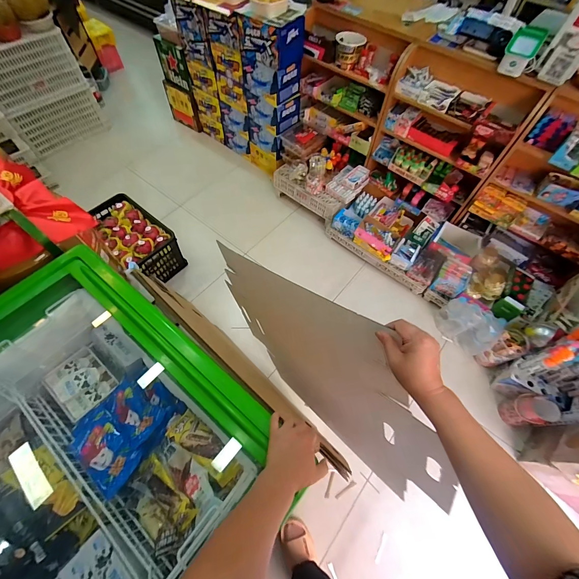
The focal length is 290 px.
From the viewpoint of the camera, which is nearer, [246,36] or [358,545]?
[358,545]

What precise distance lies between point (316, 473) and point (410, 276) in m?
1.32

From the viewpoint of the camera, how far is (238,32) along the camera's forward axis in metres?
1.49

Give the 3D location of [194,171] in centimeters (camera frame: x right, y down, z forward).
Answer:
(-68.3, -84.3, 205.5)

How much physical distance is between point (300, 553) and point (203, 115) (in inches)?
102.68

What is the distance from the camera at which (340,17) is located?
1.42m

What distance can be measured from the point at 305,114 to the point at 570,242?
1545mm

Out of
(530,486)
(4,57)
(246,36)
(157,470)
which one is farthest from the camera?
(4,57)

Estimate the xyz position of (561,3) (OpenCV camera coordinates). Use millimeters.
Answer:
(1533, -1610, 1615)

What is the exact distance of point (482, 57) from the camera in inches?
46.65

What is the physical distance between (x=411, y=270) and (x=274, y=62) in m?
1.29

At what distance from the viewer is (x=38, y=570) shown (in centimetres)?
60.4

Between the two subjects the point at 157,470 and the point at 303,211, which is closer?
the point at 157,470

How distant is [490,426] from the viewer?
134.7 cm

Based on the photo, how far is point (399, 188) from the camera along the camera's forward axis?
1.69 m

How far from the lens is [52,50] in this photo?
181.5cm

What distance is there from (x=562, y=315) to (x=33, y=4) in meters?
3.39

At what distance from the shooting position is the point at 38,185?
870mm

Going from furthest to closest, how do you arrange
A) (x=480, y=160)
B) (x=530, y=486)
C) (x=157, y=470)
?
(x=480, y=160) → (x=157, y=470) → (x=530, y=486)

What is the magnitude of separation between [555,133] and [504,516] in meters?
1.38

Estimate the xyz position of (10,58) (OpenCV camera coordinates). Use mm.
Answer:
(-1659, -1374, 1706)

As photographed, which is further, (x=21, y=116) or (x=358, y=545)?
(x=21, y=116)

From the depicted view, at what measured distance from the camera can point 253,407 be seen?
1.912 feet
